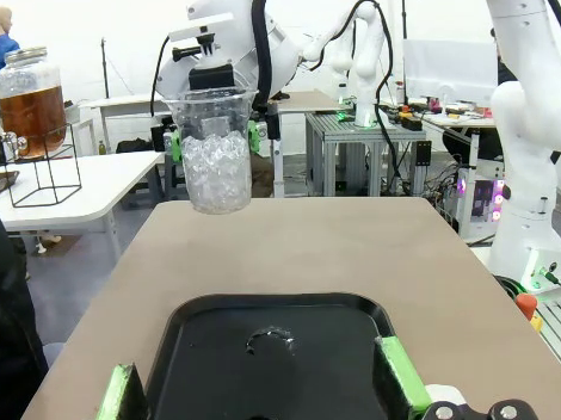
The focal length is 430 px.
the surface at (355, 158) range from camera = 293 cm
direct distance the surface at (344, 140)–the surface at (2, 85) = 185 cm
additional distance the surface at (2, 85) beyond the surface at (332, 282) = 21 cm
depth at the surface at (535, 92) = 62 cm
